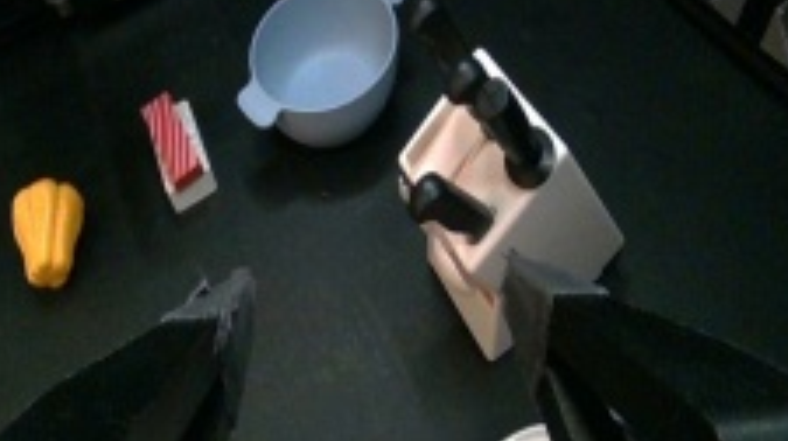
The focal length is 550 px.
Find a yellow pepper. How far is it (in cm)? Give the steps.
Position in the image: (47, 236)
Edge pixels: (12, 234), (78, 234)
Span in the image = 78 - 12 = 66 px
Physical span ~ 4.7 cm
Depth = focal length * physical span / span in the image = 550 * 4.7 / 66 = 39.2 cm
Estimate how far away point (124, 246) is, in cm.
43.2
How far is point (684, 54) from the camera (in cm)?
43.3
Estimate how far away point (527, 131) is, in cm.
22.9
